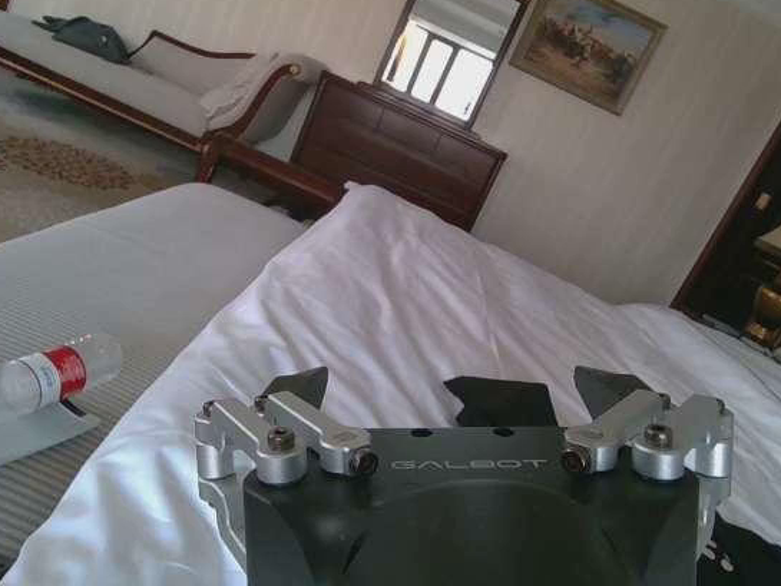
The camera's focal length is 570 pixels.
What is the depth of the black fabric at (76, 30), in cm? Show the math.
Actual size ≈ 53.8 cm
Edge pixels: (43, 17), (127, 50)
Size in pixels = sqrt((127 - 43)^2 + (50 - 17)^2) = 90 px
Distance = focal length * actual size / size in pixels = 570 * 53.8 / 90 = 340.7 cm
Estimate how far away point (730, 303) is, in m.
3.70
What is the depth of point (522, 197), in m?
3.77
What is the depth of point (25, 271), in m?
0.91
